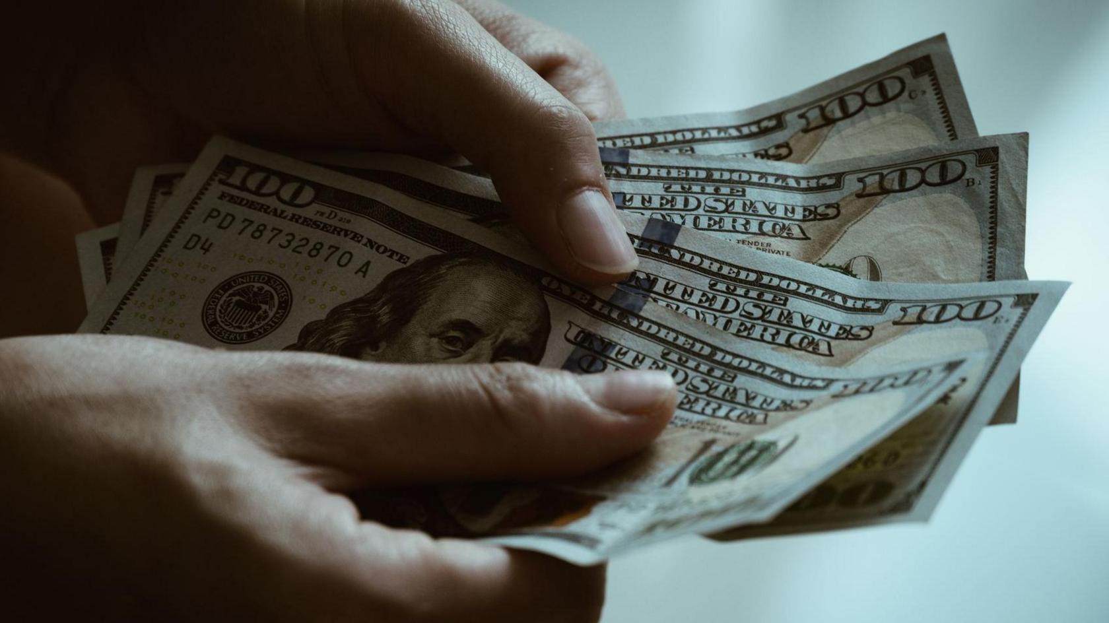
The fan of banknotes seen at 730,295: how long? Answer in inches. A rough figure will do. 6 inches
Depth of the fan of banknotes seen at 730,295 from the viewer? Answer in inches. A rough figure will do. 7 inches
